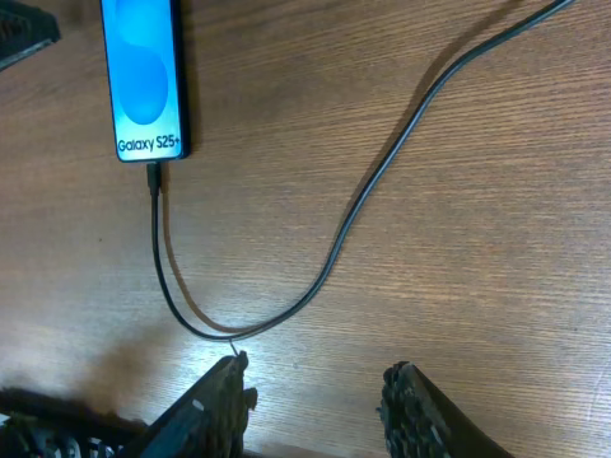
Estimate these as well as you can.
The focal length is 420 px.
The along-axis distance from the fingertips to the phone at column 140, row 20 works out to 265mm.
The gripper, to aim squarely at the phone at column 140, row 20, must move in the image up.
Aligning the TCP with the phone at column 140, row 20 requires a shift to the left.
